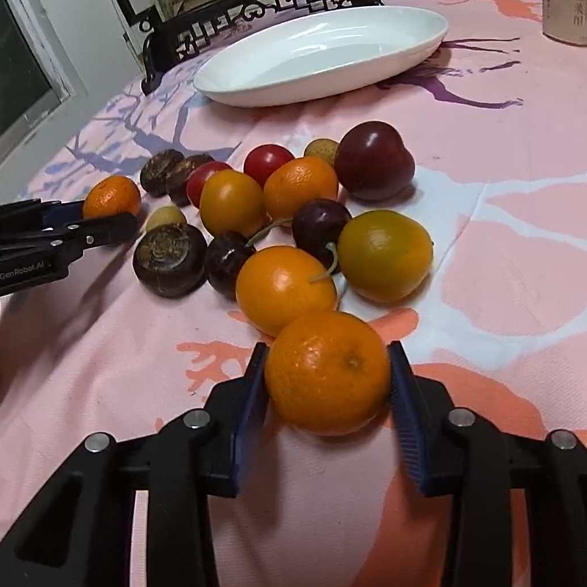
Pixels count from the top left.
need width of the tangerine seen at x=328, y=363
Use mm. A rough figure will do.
38 millimeters.
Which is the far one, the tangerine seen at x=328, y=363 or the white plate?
The white plate.
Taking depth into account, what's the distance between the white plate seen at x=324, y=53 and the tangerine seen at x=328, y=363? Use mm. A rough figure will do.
347 millimeters.
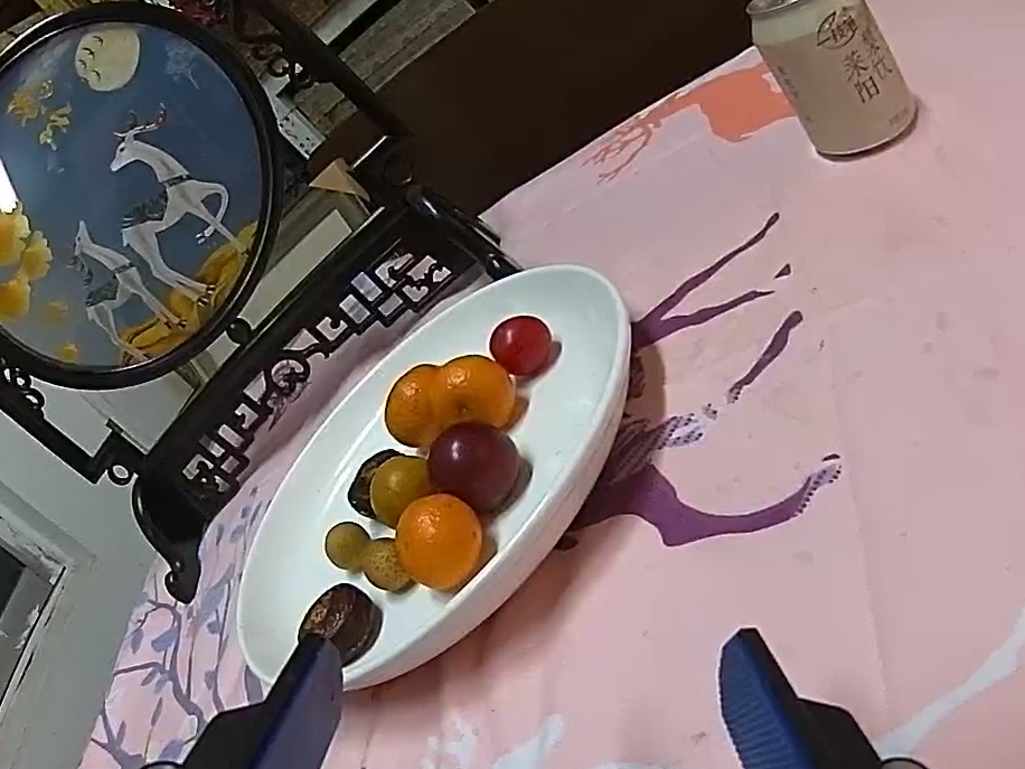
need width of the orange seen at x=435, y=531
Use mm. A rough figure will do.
35 millimeters.
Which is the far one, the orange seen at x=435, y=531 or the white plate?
The white plate.
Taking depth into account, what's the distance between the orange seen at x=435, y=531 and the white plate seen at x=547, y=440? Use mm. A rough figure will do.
72 millimeters.
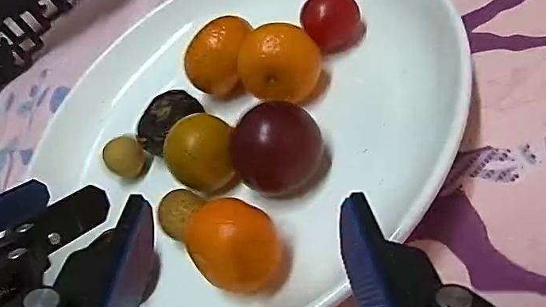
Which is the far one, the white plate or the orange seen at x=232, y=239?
The white plate.
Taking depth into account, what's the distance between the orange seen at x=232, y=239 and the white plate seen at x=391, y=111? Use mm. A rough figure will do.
92 millimeters.
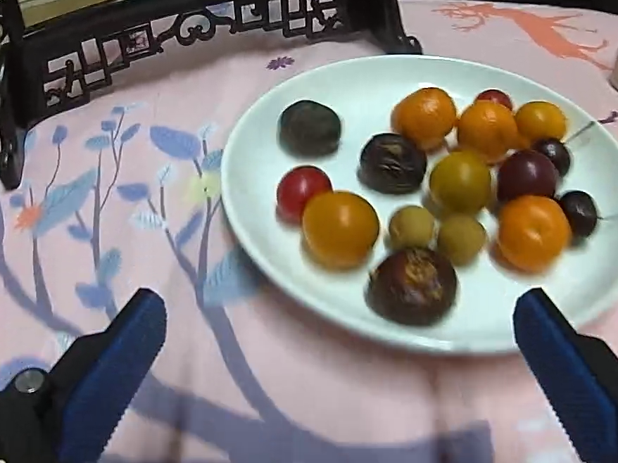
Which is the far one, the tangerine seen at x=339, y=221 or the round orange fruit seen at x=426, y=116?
The round orange fruit.
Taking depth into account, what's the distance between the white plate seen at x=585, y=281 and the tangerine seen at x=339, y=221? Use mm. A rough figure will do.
134 millimeters.
